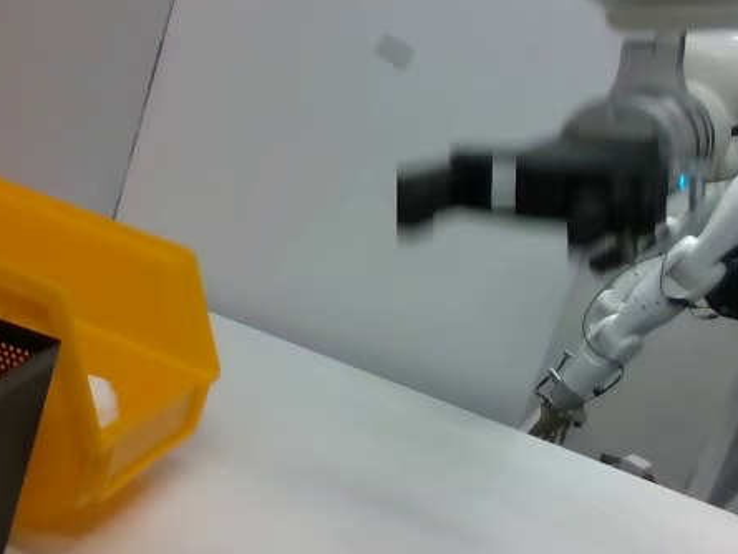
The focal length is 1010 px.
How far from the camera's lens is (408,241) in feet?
2.851

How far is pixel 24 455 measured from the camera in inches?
15.53

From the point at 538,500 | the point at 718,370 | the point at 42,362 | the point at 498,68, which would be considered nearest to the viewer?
the point at 42,362

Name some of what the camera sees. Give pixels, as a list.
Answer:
- paper ball (103, 400)

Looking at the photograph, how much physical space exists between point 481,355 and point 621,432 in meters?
1.912

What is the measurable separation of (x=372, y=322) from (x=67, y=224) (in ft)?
1.249

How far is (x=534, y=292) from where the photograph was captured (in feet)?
2.853

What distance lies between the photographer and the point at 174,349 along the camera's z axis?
55.8cm

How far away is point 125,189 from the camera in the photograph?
0.901 meters

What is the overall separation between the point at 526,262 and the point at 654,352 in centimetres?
188.1

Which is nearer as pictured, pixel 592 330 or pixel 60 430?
pixel 60 430

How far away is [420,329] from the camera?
2.913 ft

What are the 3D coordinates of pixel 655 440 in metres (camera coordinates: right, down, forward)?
(0.740, 0.422, 2.671)

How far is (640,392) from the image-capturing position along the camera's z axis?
266.0cm

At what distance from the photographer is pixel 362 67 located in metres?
0.854

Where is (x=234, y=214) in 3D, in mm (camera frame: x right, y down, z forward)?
(-120, -55, 893)

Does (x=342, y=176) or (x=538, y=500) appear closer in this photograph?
(x=538, y=500)

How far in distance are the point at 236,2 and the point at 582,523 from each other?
1.654 ft
